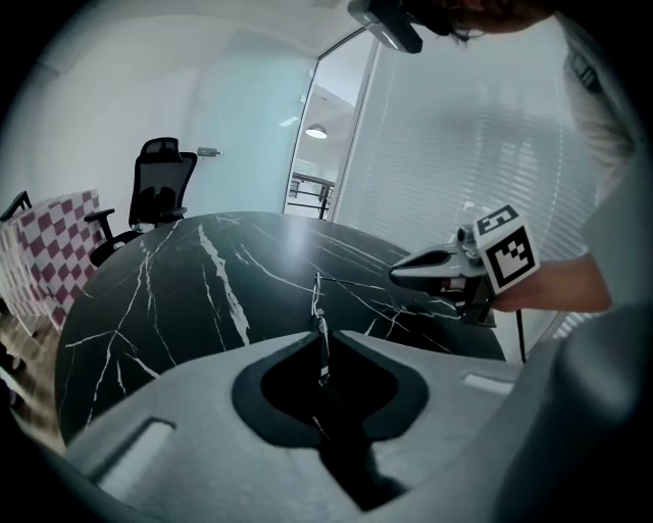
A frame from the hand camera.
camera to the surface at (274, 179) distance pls Around 144.4cm.
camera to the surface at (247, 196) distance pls Around 136.7cm.
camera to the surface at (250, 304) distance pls Around 16.7cm.
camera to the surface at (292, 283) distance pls Around 22.4cm.
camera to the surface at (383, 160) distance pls Around 63.7cm.
